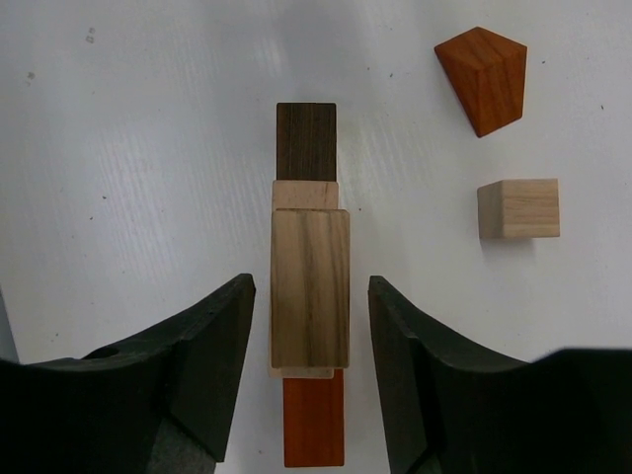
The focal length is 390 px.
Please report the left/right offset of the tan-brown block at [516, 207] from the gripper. For the tan-brown block at [516, 207]: 4.0 in right.
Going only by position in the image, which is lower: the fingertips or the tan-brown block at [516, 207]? The fingertips are lower in the image.
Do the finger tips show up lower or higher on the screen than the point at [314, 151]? In the image, the finger tips appear lower than the point at [314, 151].
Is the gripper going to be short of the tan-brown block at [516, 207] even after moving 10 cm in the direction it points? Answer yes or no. No
